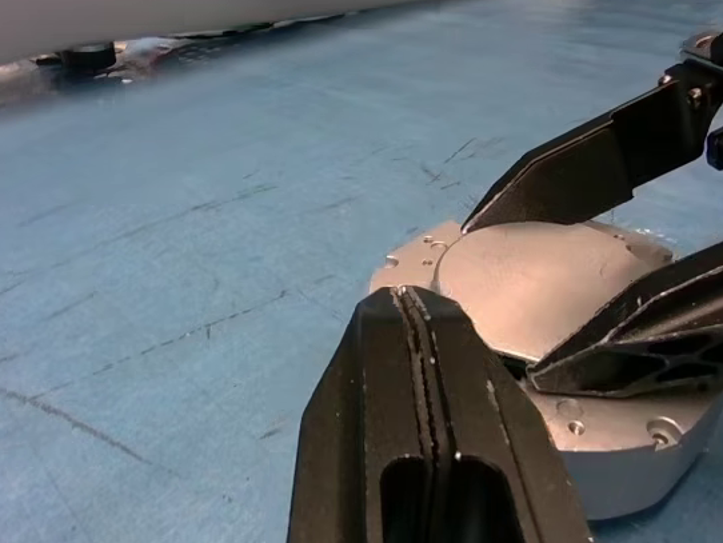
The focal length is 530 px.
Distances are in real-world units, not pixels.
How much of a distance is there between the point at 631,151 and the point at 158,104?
365 millimetres

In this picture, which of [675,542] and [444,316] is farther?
[675,542]

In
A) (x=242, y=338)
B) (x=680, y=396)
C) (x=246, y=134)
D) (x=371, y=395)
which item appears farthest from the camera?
(x=246, y=134)

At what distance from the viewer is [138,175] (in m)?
0.302

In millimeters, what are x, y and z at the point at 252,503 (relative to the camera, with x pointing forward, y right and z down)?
(134, -28, 59)

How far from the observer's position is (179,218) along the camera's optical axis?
0.848 feet

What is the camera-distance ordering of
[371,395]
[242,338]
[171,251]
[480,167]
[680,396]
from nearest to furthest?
[371,395], [680,396], [242,338], [171,251], [480,167]

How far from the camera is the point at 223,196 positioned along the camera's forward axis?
274mm

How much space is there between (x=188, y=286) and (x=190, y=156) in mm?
138

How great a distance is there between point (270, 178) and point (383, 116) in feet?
0.368

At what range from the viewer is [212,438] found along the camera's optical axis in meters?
0.151

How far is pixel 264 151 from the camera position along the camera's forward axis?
0.323 m

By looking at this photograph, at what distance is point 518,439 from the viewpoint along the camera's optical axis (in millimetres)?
63

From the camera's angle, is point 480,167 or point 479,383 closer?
point 479,383

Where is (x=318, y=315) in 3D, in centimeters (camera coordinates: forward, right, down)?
(19.4, -1.6, 1.6)

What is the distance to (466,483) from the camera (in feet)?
0.204

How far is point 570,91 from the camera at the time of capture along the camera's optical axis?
395mm

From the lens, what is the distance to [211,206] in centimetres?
26.6

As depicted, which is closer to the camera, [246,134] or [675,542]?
[675,542]

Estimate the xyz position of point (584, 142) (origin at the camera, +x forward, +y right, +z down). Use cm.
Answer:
(14.7, 6.3, -3.6)

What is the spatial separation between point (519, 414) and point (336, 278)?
0.493 feet

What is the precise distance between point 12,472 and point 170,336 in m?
0.061

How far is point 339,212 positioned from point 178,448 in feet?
0.461
